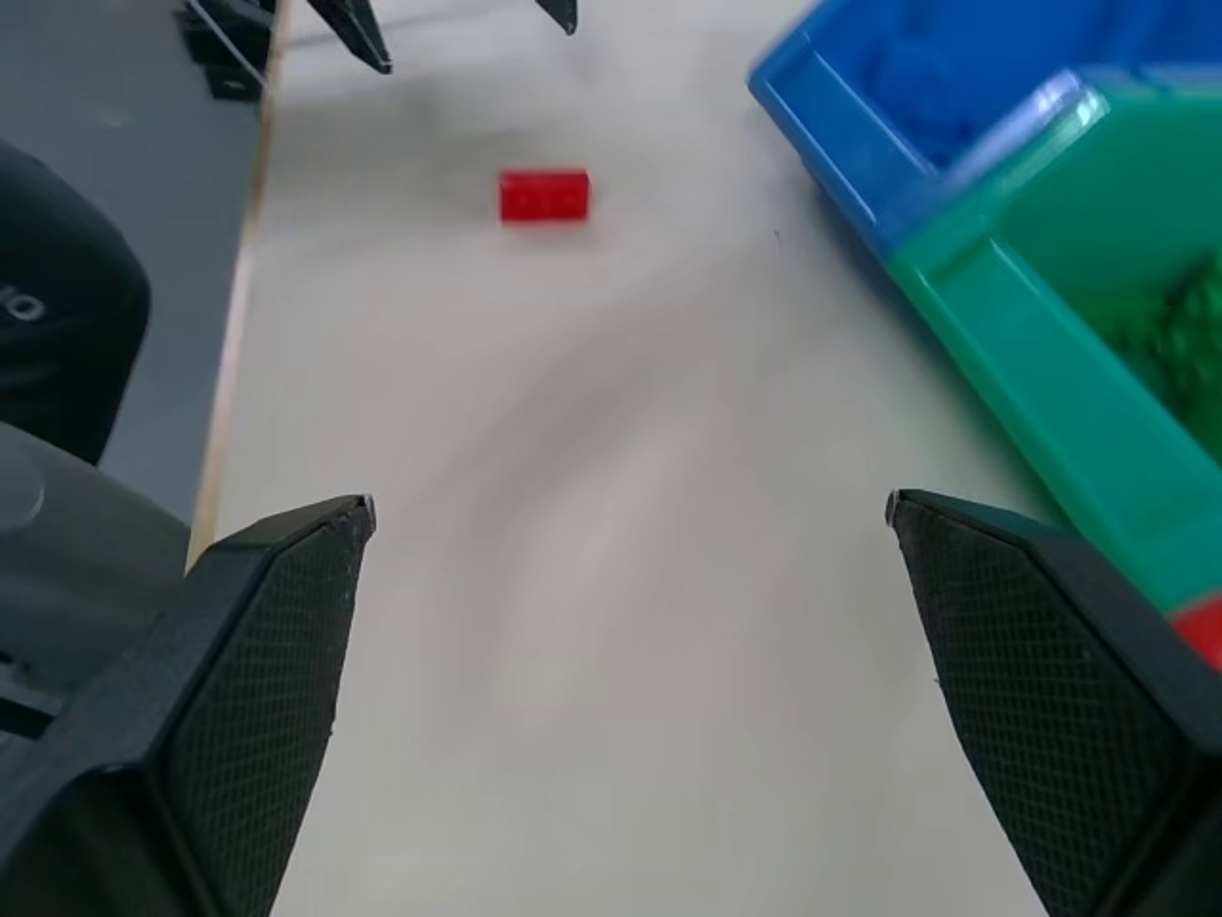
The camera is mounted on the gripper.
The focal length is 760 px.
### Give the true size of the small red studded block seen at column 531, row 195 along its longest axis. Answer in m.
It measures roughly 0.031 metres.

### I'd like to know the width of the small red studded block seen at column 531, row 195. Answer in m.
That'd be about 0.016 metres.

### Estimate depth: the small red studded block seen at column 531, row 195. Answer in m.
The small red studded block seen at column 531, row 195 sits about 0.254 metres away.

